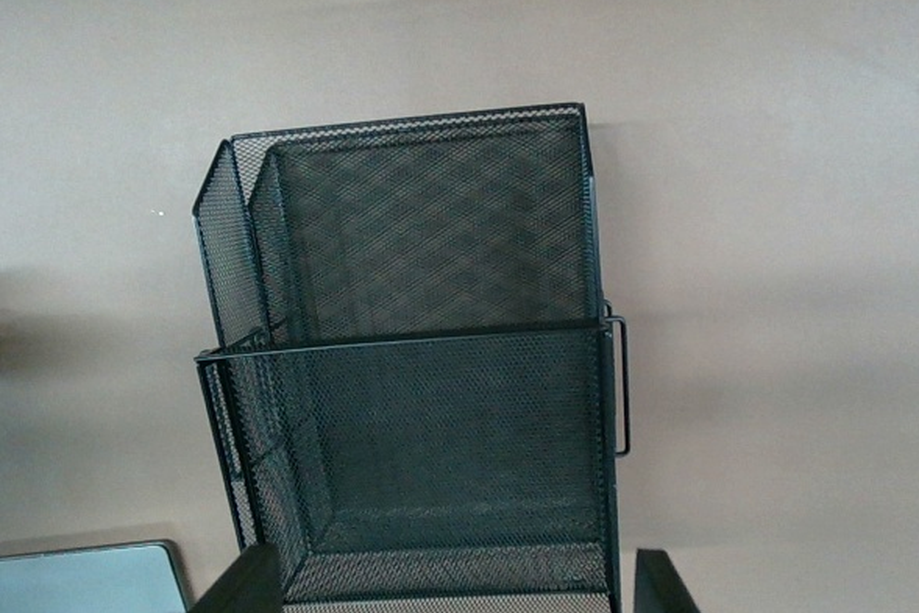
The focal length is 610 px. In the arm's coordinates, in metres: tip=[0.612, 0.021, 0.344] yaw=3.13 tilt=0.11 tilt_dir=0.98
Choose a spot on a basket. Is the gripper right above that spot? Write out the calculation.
Basket: at (408, 379)
Where the gripper would land: (511, 329)
Gap right in the image ≈ -0.088 m
Gap up in the image ≈ -0.043 m
Image right, in the arm's axes = (cos(yaw), sin(yaw)) = (cos(3.13), sin(3.13)) = (-1.000, 0.012)
Image up, in the arm's axes = (-sin(yaw), cos(yaw)) = (-0.012, -1.000)
Move = gap right × image right + gap up × image up = -0.088 × (-1.000, 0.012) + (-0.043) × (-0.012, -1.000) = (0.089, 0.042) m
New position = tip + move = (0.612, 0.021) + (0.089, 0.042) = (0.701, 0.063) m
Distance to move = √(0.089² + 0.042²) = 0.098 m
Lined up (within 0.02 m)? 0.098 ≥ 0.02, so no
